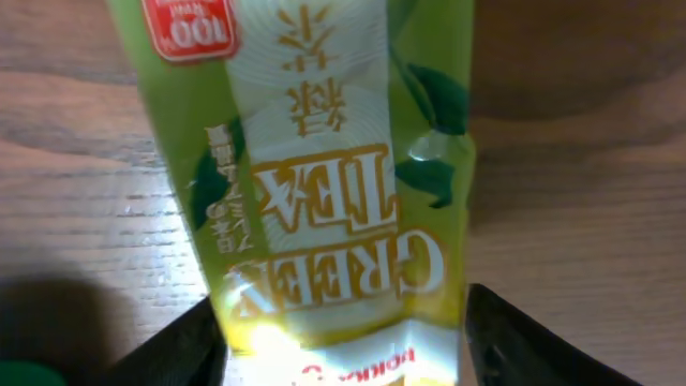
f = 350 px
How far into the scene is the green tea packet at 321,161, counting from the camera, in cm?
About 6.5 cm.
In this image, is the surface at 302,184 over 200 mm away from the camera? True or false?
false
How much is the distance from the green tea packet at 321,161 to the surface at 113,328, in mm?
About 107 mm.
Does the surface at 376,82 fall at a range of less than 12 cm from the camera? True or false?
true
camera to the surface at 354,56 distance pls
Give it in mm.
It's roughly 60 mm from the lens.
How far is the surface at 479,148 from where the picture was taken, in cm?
10.4 cm from the camera.
